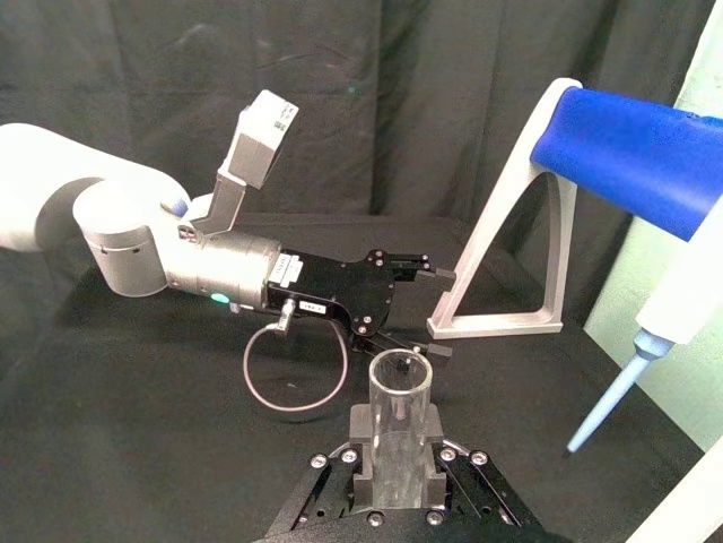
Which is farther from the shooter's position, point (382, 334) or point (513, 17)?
point (513, 17)

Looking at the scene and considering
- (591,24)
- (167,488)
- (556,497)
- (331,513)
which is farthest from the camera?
(591,24)

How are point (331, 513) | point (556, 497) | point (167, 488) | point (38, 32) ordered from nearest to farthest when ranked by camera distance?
point (331, 513) → point (167, 488) → point (556, 497) → point (38, 32)

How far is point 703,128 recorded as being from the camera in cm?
26.9

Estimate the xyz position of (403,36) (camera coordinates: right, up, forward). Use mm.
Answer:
(66, 363, 682)

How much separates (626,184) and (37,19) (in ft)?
2.503

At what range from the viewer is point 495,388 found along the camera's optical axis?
450mm

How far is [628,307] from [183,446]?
2.710 ft

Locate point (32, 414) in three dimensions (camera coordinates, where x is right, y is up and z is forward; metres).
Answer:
(-0.270, -0.117, 0.362)

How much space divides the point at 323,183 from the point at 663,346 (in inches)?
24.27

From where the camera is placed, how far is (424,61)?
0.701 m

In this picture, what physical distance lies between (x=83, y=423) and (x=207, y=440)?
103 mm

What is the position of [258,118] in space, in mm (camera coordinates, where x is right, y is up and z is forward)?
(-57, 85, 246)

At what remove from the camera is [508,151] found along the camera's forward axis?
0.778 metres

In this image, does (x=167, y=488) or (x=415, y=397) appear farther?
(x=167, y=488)

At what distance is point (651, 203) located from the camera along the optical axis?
291 millimetres

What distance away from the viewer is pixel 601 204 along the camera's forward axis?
0.817 meters

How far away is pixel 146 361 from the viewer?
42.6 cm

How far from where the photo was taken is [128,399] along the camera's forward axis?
15.14 inches

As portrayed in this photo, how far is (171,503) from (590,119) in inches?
16.93

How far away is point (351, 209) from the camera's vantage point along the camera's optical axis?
0.816 metres

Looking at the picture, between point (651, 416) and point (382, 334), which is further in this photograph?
point (651, 416)

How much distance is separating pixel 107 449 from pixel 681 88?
91.2cm
